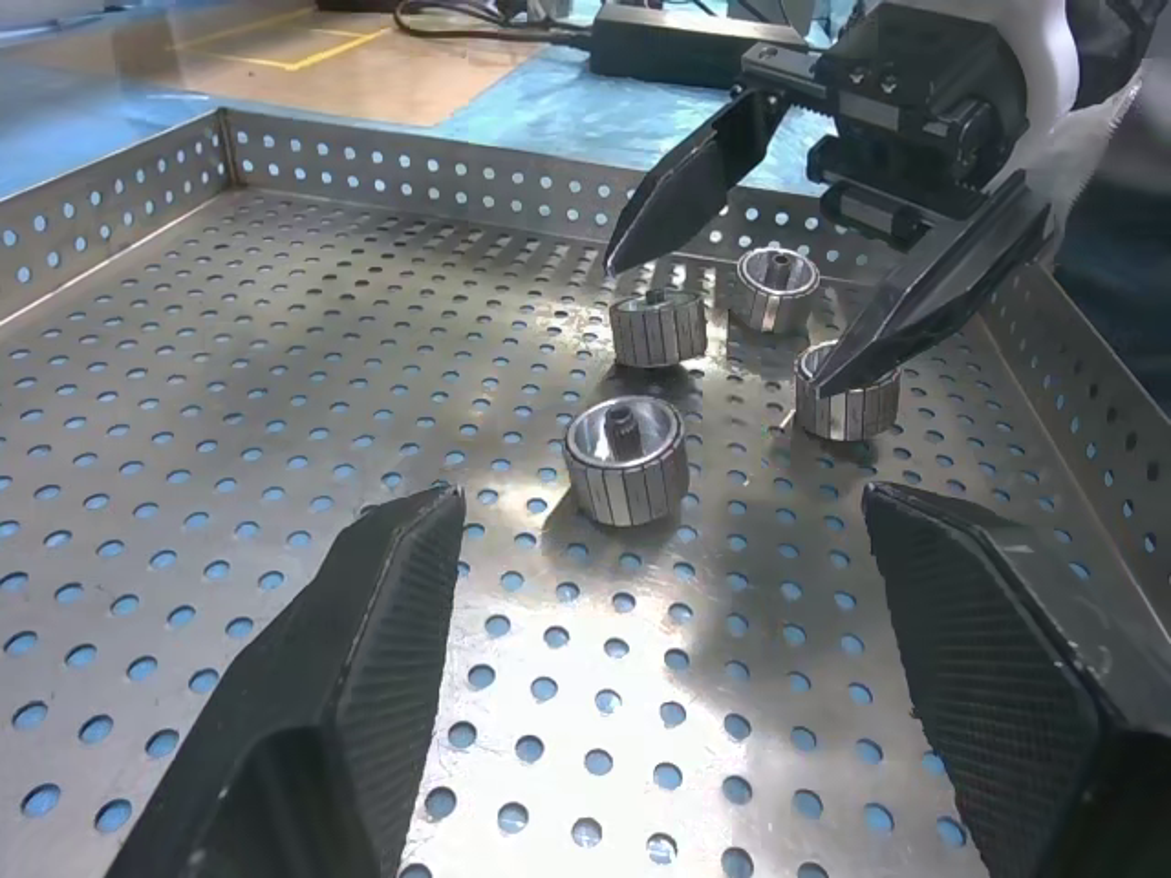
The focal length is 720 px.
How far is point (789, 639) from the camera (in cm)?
18.4
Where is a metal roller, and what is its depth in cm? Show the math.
Position in the image: (624, 443)
Endpoints: (614, 398), (641, 522)
Span in pixels = √((641 - 614)² + (522 - 398)²) = 127 px
Real span ≈ 3.9 cm
Distance from the camera = focal length · real span / span in pixels = 720 · 3.9 / 127 = 22.1 cm
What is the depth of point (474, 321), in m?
0.298
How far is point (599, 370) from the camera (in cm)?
27.7
